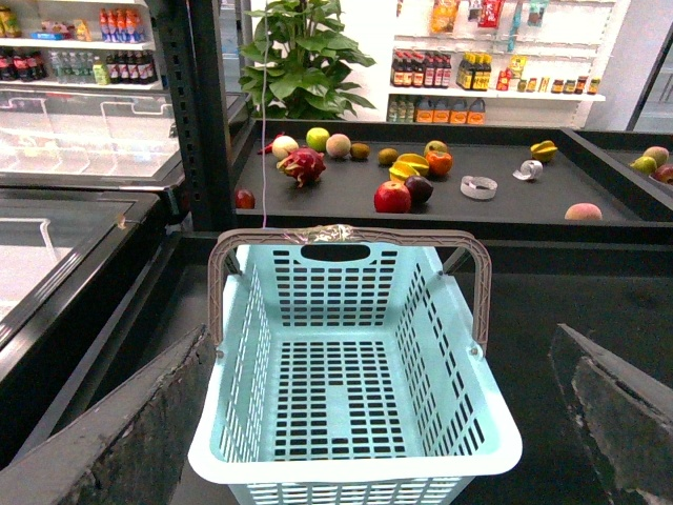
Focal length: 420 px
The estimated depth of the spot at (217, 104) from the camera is 31 inches.
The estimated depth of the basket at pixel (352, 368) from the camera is 27 inches.
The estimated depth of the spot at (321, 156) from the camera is 50 inches.
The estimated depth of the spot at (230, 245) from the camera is 17 inches.
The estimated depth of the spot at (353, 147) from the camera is 58 inches.
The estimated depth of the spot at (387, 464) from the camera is 14 inches.
